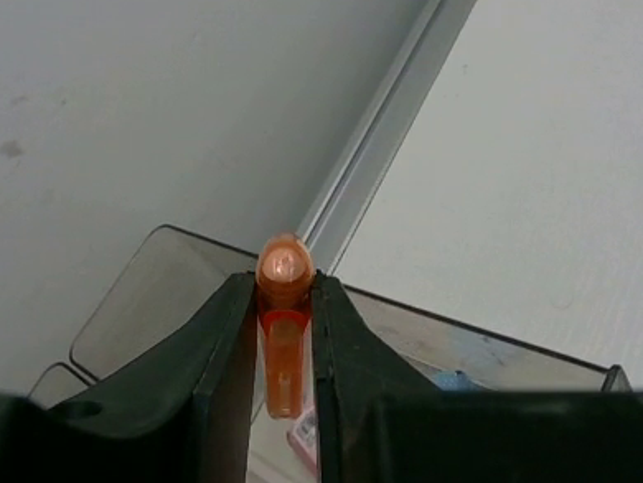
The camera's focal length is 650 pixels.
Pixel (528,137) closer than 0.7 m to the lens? yes
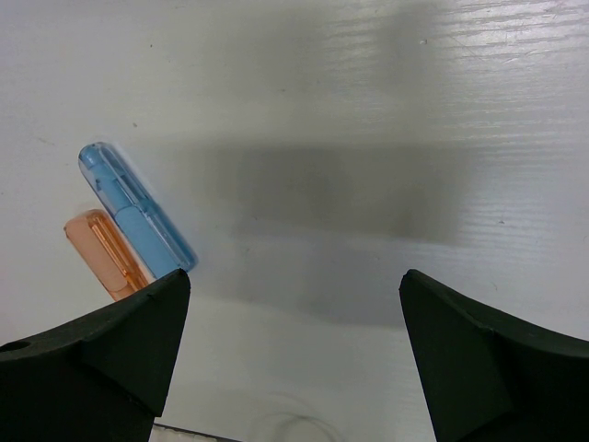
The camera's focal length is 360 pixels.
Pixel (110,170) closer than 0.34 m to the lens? yes
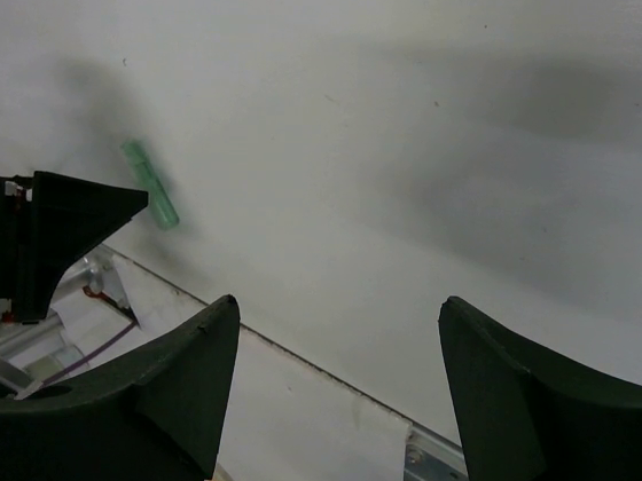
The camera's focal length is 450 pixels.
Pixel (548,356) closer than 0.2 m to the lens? yes
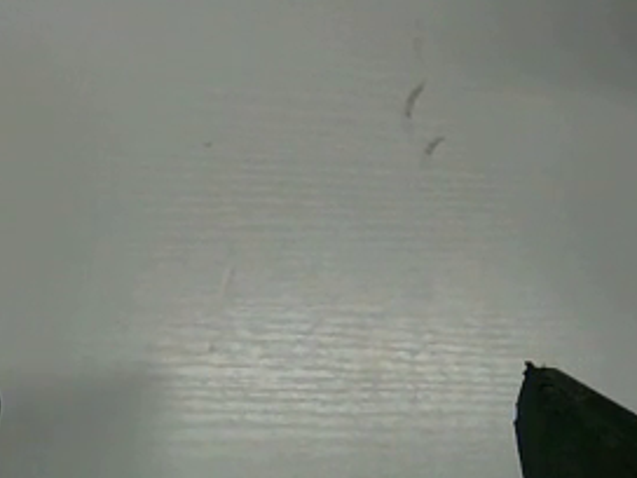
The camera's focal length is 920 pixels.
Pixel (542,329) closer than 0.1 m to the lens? no
